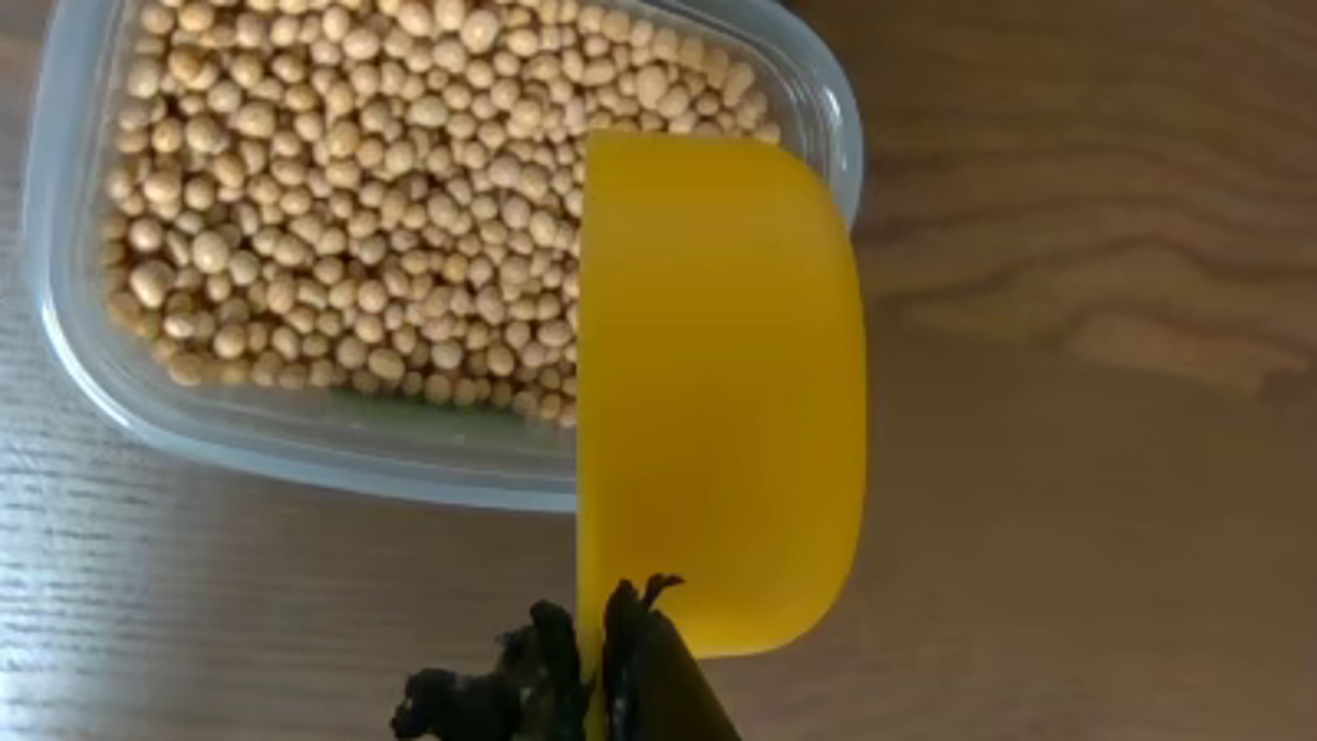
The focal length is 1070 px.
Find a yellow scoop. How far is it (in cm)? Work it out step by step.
Location: (719, 307)
Edge pixels: (579, 393), (863, 396)
Apparent span = sqrt((863 - 579)^2 + (396 - 393)^2) = 284 px
Actual span: about 3.2 cm
Depth = focal length * actual span / apparent span = 1070 * 3.2 / 284 = 12.1 cm
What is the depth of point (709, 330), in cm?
11.4
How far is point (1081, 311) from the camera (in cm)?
35.9
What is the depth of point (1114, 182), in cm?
34.5
